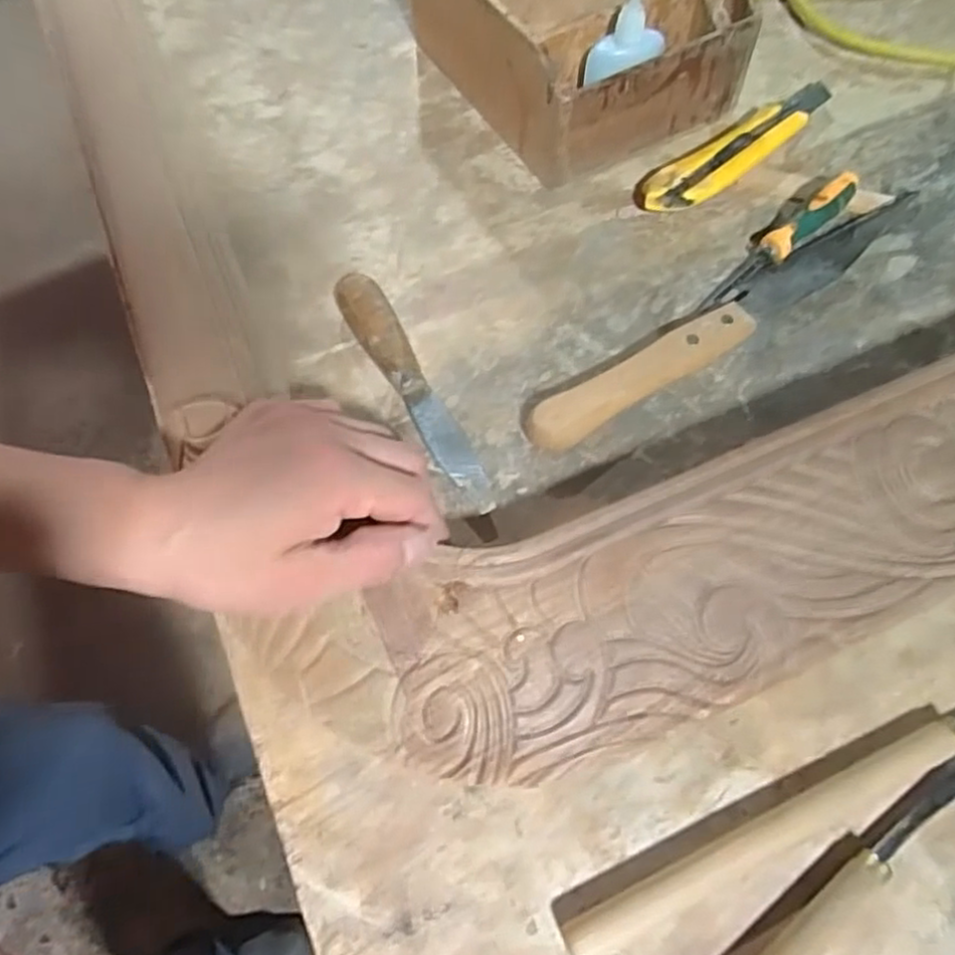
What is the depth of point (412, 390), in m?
0.381
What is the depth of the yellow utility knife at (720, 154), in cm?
46.4
